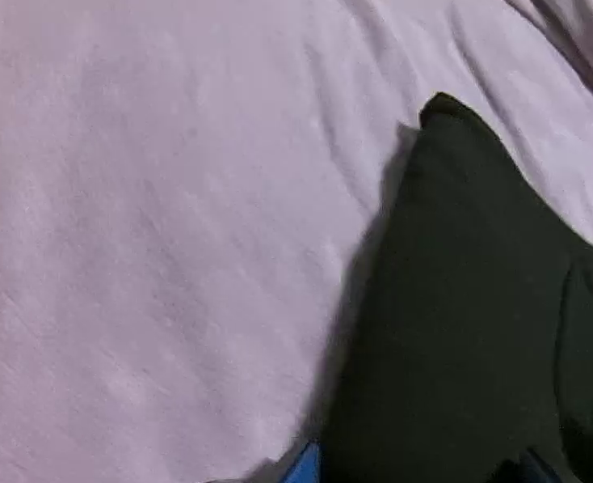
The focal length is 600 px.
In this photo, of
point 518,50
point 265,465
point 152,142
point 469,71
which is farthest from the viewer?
point 518,50

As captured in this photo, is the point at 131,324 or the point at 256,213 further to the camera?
the point at 256,213

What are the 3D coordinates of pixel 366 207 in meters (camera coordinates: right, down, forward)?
(0.029, -0.014, 0.250)

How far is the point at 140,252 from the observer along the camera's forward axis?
0.176 meters

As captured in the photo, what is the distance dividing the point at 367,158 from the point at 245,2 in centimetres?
10.2

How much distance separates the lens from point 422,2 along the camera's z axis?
434 mm

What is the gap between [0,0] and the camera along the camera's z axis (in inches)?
7.52

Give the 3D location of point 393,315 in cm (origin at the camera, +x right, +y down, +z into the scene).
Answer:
(3.1, 2.4, 19.3)

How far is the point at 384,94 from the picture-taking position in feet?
1.035

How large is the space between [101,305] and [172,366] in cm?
2.6

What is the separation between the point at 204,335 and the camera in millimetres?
173

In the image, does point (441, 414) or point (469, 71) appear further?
point (469, 71)

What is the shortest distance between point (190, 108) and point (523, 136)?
26.2cm

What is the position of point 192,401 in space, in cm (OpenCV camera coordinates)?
(-2.9, 4.2, 15.8)

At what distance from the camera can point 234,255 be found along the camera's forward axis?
0.646 ft

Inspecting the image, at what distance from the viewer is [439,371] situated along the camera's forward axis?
0.184m

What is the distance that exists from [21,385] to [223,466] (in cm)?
5.7

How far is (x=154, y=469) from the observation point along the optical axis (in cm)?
14.0

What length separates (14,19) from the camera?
191mm

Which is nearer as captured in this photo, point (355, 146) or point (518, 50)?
point (355, 146)

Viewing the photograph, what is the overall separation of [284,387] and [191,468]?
4.2 cm

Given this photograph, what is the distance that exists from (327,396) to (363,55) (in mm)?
212

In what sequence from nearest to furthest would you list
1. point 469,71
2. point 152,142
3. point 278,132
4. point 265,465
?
point 265,465, point 152,142, point 278,132, point 469,71
